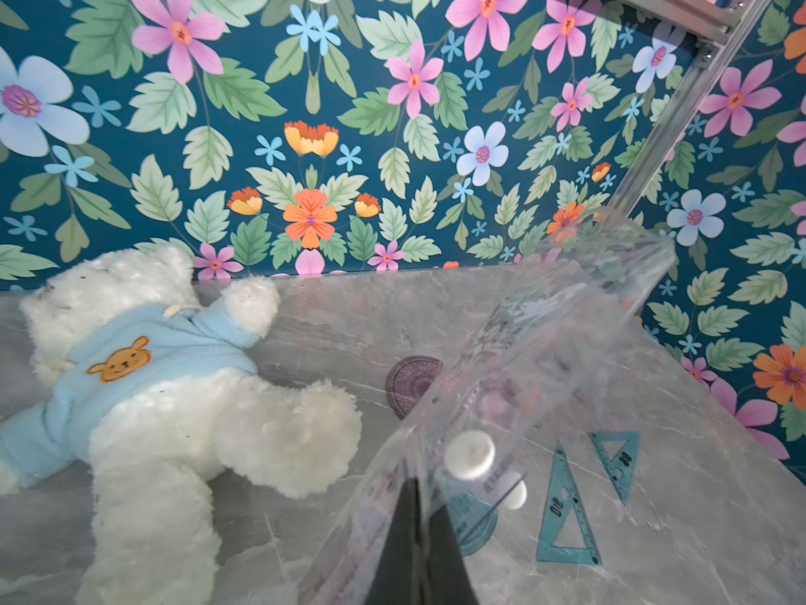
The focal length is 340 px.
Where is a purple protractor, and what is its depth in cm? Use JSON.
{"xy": [410, 379], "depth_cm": 41.2}
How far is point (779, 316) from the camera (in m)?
0.52
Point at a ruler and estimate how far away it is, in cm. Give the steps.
Pixel: (618, 465)
Opposite edges: (614, 432), (615, 491)
Span in pixels = √((615 - 614)² + (491 - 432)²) = 59 px
True span ≈ 7.1 cm
Depth = focal length × true span / span in pixels = 340 × 7.1 / 59 = 40.9 cm
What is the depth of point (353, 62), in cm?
37.8
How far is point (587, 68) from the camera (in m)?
0.49
